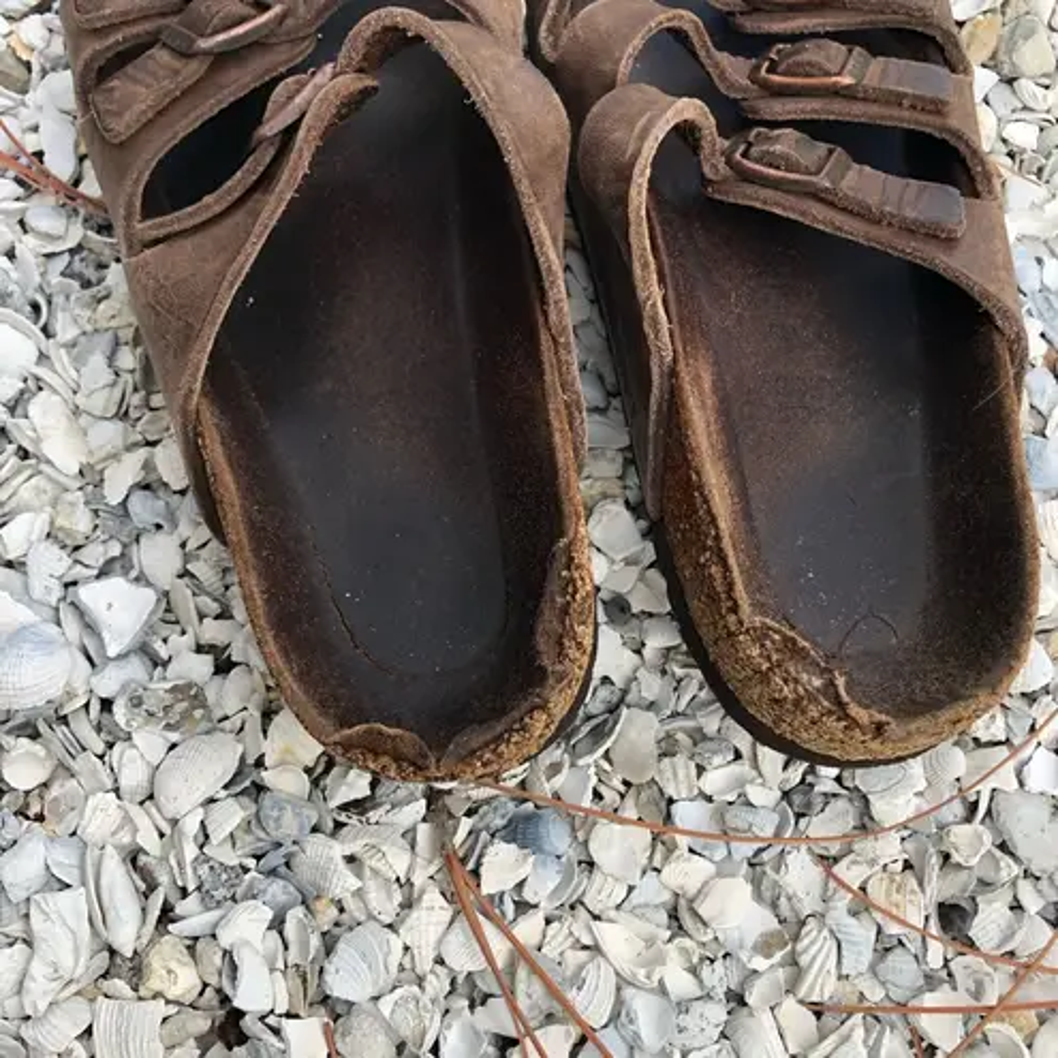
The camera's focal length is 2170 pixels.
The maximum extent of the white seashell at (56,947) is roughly 3.1 cm.
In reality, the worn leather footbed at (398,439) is 8.6 cm wide.
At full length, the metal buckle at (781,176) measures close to 2.7 cm.
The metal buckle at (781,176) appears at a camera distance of 50.2 cm.
